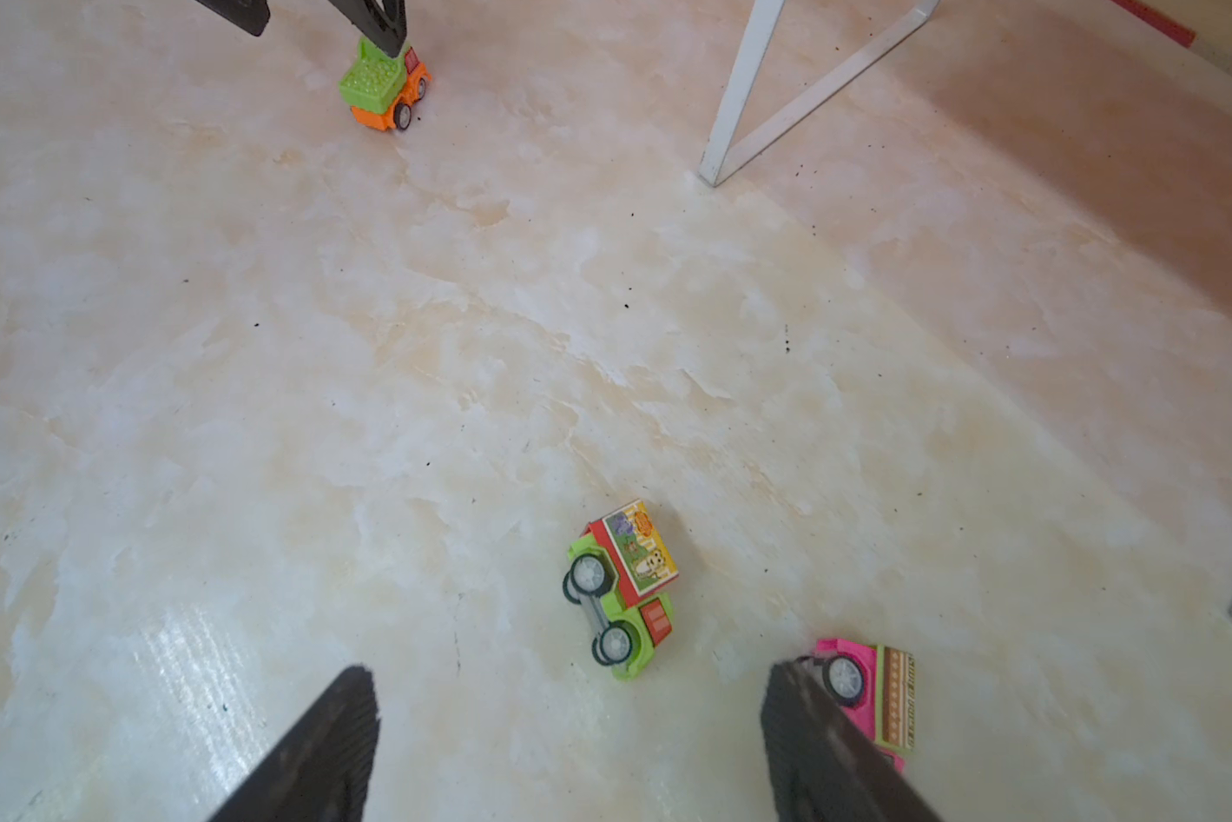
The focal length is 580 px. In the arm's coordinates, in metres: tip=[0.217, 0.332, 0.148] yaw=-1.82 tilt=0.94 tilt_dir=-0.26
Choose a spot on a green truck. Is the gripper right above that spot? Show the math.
Green truck: at (621, 587)
Where the gripper would land: (554, 686)
Gap right in the image ~ 0.024 m
Gap up in the image ~ 0.029 m
Image right, in the arm's axes = (cos(yaw), sin(yaw)) = (cos(-1.82), sin(-1.82)) = (-0.247, -0.969)
Image up, in the arm's axes = (-sin(yaw), cos(yaw)) = (0.969, -0.247)
Move = gap right * image right + gap up * image up = 0.024 * (-0.247, -0.969) + 0.029 * (0.969, -0.247) = (0.022, -0.030) m
Target = tip + move = (0.217, 0.332) + (0.022, -0.030) = (0.239, 0.302) m
Distance to move = sqrt(0.022**2 + (-0.030)**2) = 0.037 m
Lined up (within 0.02 m)? 0.037 >= 0.02, so no
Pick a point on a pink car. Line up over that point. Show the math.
Pink car: at (868, 696)
Where the gripper would land: (554, 686)
Gap right in the image ~ 0.105 m
Gap up in the image ~ -0.003 m
Image right, in the arm's axes = (cos(yaw), sin(yaw)) = (cos(-1.82), sin(-1.82)) = (-0.247, -0.969)
Image up, in the arm's axes = (-sin(yaw), cos(yaw)) = (0.969, -0.247)
Move = gap right * image right + gap up * image up = 0.105 * (-0.247, -0.969) + (-0.003) * (0.969, -0.247) = (-0.029, -0.101) m
Target = tip + move = (0.217, 0.332) + (-0.029, -0.101) = (0.188, 0.231) m
Distance to move = sqrt((-0.029)**2 + (-0.101)**2) = 0.105 m
Lined up already (within 0.02 m)? 0.105 >= 0.02, so no
